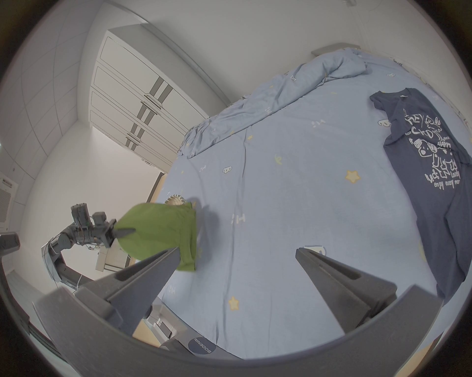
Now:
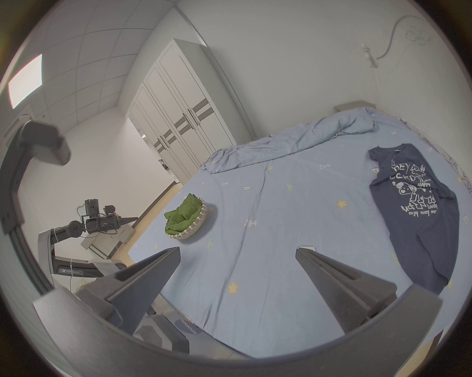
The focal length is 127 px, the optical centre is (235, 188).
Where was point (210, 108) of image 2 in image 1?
[168, 86]
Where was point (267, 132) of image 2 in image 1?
[240, 95]
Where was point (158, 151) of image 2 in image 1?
[132, 149]
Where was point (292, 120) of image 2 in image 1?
[266, 75]
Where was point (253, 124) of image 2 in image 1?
[223, 89]
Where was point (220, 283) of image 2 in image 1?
[220, 297]
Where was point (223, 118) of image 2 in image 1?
[186, 92]
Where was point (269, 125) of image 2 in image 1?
[241, 85]
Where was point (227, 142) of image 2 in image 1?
[198, 117]
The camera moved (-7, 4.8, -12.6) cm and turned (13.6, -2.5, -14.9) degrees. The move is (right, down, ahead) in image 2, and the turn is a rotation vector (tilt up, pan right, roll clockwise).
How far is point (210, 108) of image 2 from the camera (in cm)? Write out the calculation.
In image 1: (168, 86)
Lens distortion: too large to triangulate
Depth by eye ≈ 128.3 cm
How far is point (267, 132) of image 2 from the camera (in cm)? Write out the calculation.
In image 1: (240, 95)
Lens distortion: too large to triangulate
Depth by eye ≈ 174.1 cm
